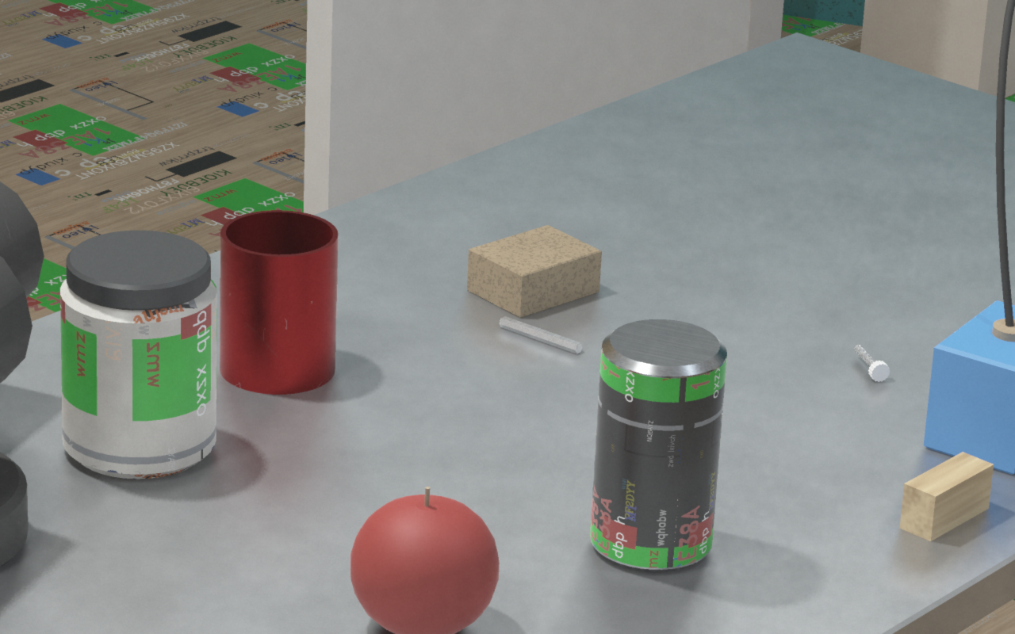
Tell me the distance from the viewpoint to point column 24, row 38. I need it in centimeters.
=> Roughly 514 centimetres from the viewpoint.
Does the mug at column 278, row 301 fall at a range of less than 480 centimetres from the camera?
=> Yes.
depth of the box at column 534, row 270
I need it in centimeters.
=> That's 204 centimetres.
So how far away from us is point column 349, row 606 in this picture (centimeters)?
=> Somewhere near 172 centimetres.
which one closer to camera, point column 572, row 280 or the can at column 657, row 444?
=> The can at column 657, row 444 sits closer.
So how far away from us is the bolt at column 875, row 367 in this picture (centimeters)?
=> The depth is 198 centimetres.
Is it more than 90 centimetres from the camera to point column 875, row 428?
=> Yes.
